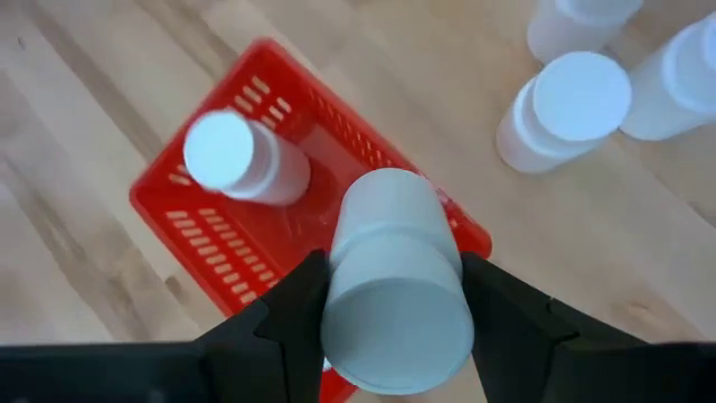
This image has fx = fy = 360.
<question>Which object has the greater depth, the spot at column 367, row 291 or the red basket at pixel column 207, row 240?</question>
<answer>red basket at pixel column 207, row 240</answer>
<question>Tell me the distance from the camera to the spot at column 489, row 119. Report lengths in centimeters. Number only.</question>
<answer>20.6</answer>
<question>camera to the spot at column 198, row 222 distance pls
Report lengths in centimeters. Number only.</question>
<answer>20.8</answer>
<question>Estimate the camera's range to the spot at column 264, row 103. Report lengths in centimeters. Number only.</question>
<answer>20.2</answer>
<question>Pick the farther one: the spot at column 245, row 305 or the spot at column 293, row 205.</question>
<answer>spot at column 293, row 205</answer>
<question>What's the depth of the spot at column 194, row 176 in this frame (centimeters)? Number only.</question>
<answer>16.1</answer>
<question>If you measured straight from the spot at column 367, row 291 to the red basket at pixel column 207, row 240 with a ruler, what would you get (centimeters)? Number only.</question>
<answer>15.3</answer>
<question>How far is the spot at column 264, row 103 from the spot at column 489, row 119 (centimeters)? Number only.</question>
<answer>12.7</answer>
